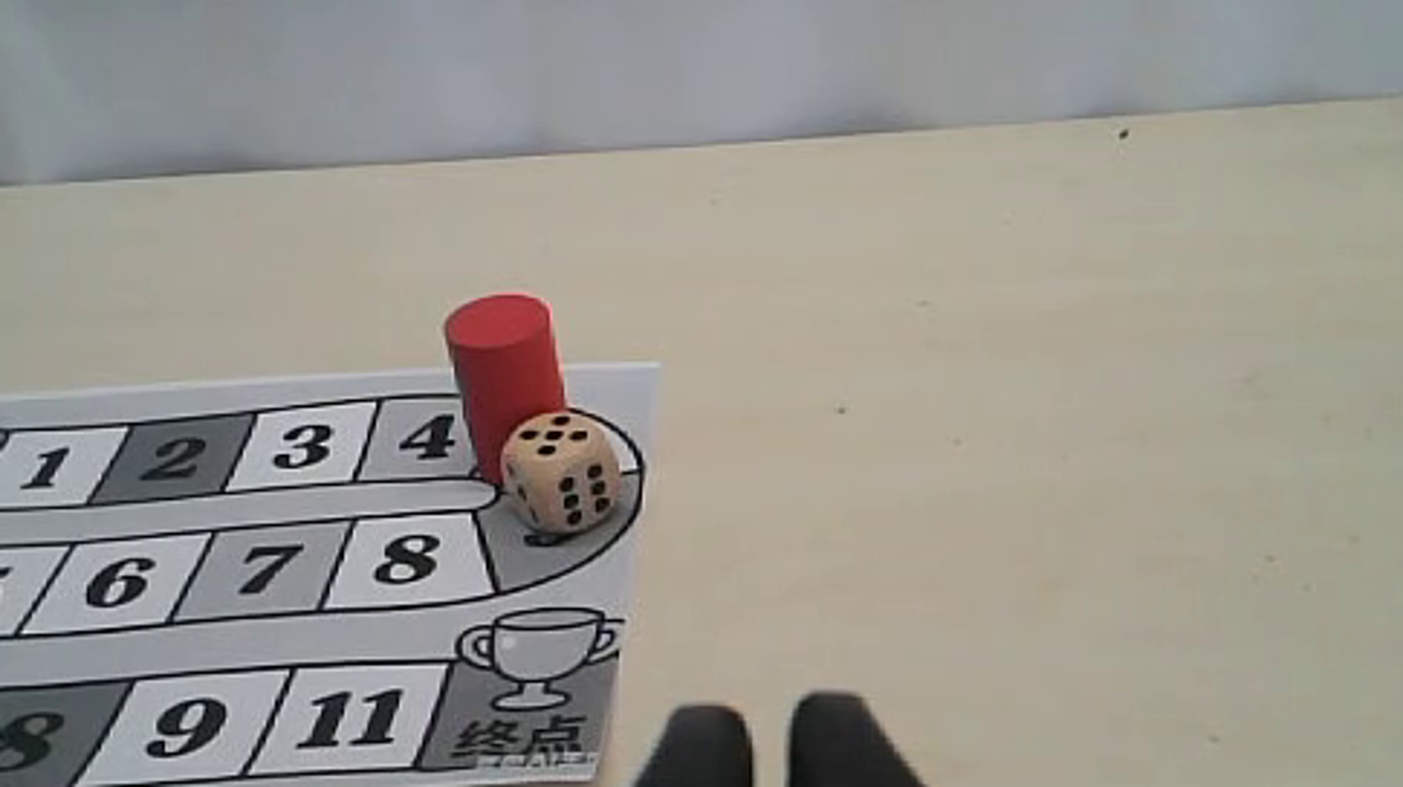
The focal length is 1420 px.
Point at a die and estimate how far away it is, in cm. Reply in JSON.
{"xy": [556, 455], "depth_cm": 43.4}
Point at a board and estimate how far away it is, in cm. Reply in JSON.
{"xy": [256, 588], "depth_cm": 44.3}
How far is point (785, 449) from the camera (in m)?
0.474
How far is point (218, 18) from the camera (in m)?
0.674
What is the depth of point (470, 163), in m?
0.699
